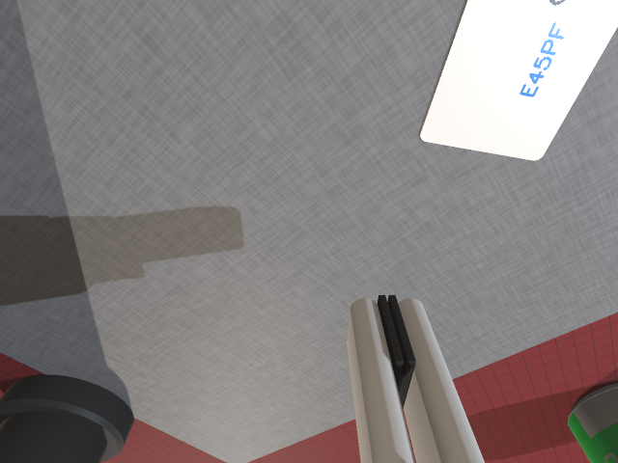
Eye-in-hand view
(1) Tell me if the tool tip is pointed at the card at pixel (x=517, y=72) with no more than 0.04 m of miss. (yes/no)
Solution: no
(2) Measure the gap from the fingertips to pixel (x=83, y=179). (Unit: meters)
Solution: 0.142 m
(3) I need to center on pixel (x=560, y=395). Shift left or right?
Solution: right
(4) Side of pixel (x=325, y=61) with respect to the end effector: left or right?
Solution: left
